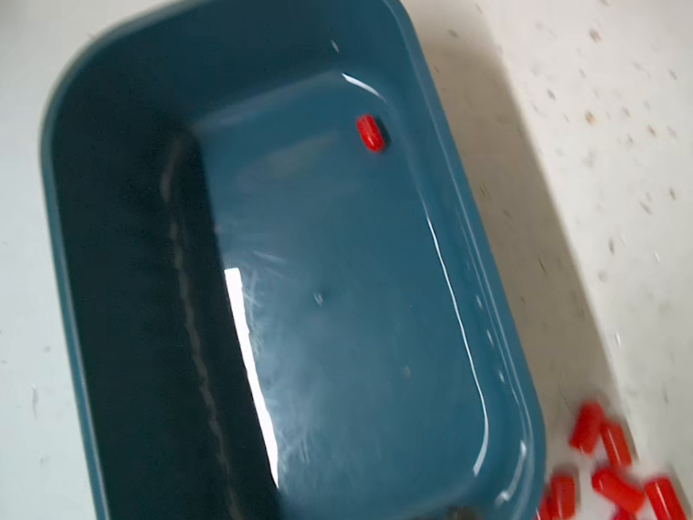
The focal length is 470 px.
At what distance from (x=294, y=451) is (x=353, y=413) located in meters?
0.034

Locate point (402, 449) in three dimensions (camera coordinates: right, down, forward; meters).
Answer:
(0.029, 0.087, 0.228)

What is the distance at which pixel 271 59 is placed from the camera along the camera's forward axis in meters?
0.262

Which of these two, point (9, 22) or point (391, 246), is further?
point (9, 22)

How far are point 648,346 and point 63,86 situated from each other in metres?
0.287

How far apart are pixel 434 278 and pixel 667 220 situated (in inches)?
4.81

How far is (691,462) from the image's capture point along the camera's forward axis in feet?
0.639

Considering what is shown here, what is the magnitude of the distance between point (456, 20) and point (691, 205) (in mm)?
157

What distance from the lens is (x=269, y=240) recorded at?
0.862 feet

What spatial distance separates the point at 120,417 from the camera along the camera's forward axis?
20.9cm

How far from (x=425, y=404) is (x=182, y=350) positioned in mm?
123

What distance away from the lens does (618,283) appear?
0.712 ft

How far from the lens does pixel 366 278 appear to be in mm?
247

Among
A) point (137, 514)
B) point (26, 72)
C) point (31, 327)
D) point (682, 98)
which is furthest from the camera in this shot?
point (26, 72)

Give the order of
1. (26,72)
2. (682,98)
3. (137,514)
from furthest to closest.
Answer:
1. (26,72)
2. (682,98)
3. (137,514)

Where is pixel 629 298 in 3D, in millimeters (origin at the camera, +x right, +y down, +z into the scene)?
(142, 18, 214)

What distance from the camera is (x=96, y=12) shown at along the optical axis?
0.316 metres

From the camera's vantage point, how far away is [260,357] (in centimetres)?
25.3

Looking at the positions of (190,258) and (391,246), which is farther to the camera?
(190,258)

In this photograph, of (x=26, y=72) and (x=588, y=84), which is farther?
(x=26, y=72)

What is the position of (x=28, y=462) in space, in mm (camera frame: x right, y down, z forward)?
(-160, 98, 275)

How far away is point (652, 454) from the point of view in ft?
0.656

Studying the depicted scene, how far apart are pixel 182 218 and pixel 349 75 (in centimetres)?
11.6
